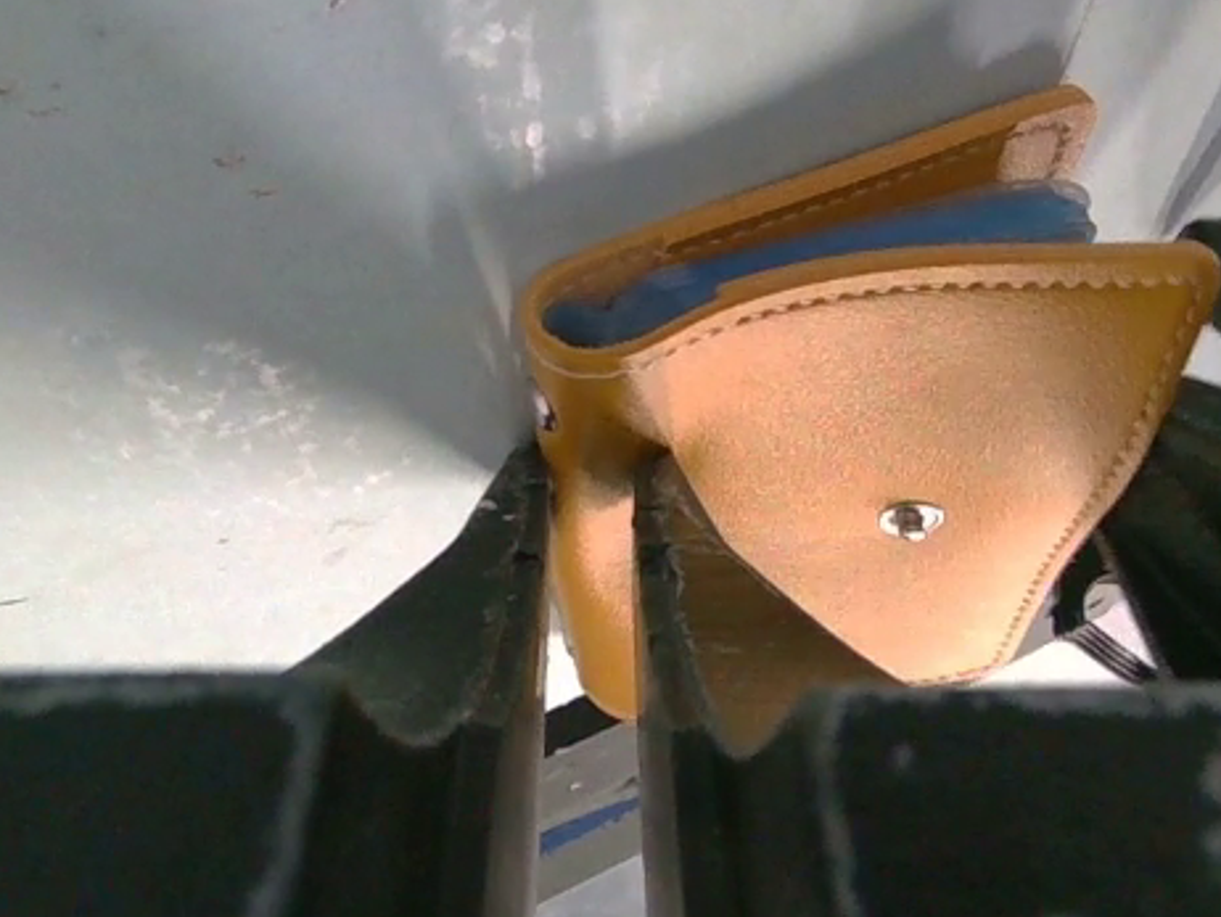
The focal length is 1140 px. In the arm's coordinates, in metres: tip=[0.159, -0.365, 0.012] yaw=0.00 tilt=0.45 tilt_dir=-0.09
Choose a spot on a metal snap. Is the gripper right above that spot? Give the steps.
Metal snap: at (913, 524)
Where the gripper would land: (575, 437)
Offset right in the image ~ 0.035 m
Offset up in the image ~ -0.004 m
Image right, in the arm's axes = (cos(yaw), sin(yaw)) = (cos(0.00), sin(0.00)) = (1.000, 0.000)
Image up, in the arm's axes = (-sin(yaw), cos(yaw)) = (0.000, 1.000)
Move = offset right * image right + offset up * image up = 0.035 * (1.000, 0.000) + (-0.004) * (0.000, 1.000) = (0.035, -0.004) m
New position = tip + move = (0.159, -0.365) + (0.035, -0.004) = (0.194, -0.369) m
Distance to move = sqrt(0.035**2 + (-0.004)**2) = 0.035 m
Lined up (within 0.02 m)? 0.035 >= 0.02, so no
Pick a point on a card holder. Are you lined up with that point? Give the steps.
Card holder: at (907, 410)
Where the gripper would land: (575, 437)
Offset right in the image ~ 0.033 m
Offset up in the image ~ 0.018 m
Image right, in the arm's axes = (cos(yaw), sin(yaw)) = (cos(0.00), sin(0.00)) = (1.000, 0.000)
Image up, in the arm's axes = (-sin(yaw), cos(yaw)) = (0.000, 1.000)
Move = offset right * image right + offset up * image up = 0.033 * (1.000, 0.000) + 0.018 * (0.000, 1.000) = (0.033, 0.018) m
New position = tip + move = (0.159, -0.365) + (0.033, 0.018) = (0.192, -0.347) m
Distance to move = sqrt(0.033**2 + 0.018**2) = 0.038 m
Lined up (within 0.02 m)? 0.038 >= 0.02, so no
